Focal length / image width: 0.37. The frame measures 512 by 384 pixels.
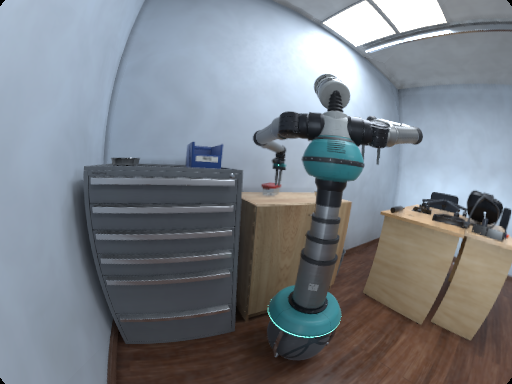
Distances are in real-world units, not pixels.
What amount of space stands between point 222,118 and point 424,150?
2.997m

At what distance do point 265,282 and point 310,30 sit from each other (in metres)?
2.263

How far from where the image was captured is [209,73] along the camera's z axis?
3.610ft

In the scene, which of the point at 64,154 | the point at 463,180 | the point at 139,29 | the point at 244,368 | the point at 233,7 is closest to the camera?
the point at 64,154

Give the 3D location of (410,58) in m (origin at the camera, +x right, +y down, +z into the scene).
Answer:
(1.990, -1.720, 1.436)

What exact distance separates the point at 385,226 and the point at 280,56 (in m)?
1.616

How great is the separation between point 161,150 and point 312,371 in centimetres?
154.4

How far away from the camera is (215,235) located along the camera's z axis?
2.540ft

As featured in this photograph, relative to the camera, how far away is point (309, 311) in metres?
0.691

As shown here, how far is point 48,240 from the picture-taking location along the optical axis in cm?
32.0

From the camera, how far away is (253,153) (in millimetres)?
1351

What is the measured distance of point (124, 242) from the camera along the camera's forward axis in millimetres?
630

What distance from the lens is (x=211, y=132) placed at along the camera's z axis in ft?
3.901

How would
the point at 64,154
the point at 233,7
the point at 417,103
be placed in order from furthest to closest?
the point at 417,103 > the point at 233,7 > the point at 64,154

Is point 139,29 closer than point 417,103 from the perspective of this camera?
Yes

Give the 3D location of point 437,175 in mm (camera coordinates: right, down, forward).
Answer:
(2717, -247, 1926)

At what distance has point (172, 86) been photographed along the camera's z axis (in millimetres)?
1012

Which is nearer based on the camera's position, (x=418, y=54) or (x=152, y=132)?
(x=152, y=132)

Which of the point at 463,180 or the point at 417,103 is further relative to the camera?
the point at 417,103

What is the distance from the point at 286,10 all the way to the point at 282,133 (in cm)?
163.1

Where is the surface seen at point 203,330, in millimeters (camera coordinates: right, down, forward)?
(-299, 789, 858)

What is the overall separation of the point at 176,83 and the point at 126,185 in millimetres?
791

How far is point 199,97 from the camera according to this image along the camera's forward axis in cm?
110.7
